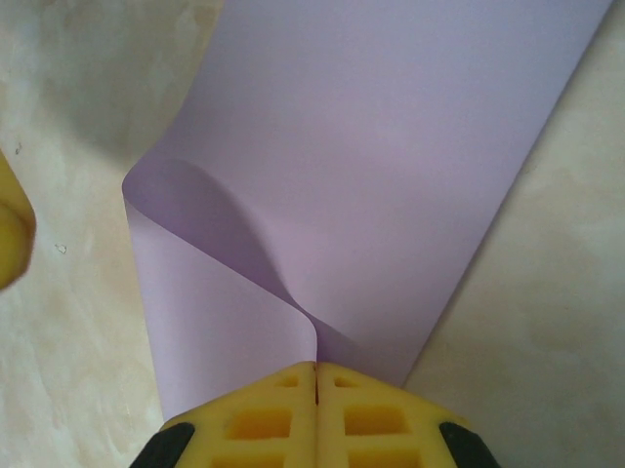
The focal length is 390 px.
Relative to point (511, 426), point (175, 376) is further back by 38mm.
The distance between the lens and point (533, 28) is 78mm.
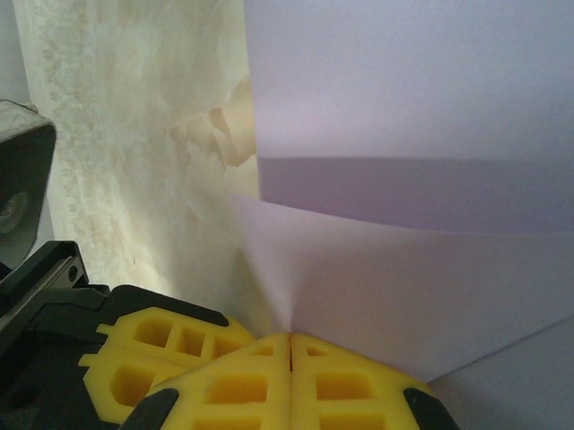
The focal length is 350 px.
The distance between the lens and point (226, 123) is 119mm.
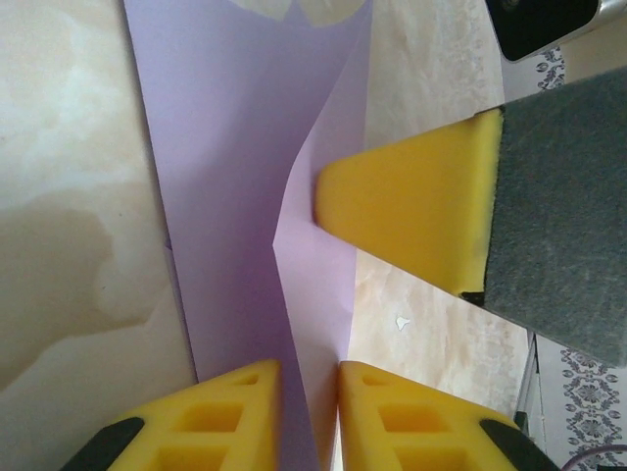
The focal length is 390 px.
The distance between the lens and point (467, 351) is 287mm.
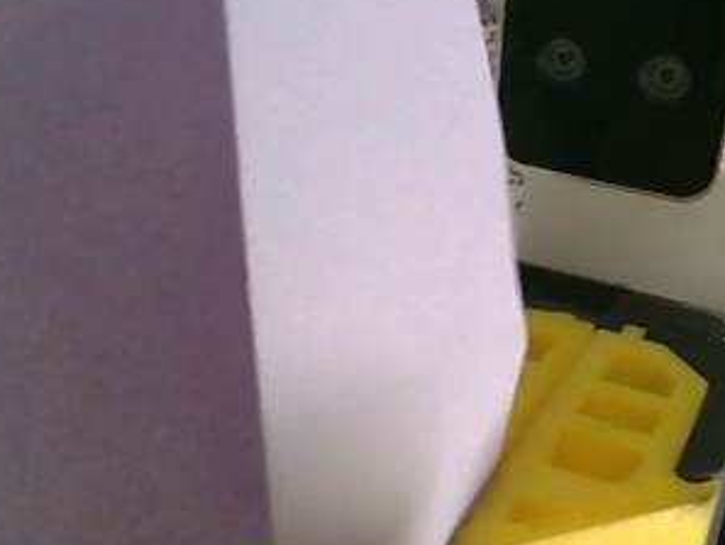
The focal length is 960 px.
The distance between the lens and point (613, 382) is 143mm.
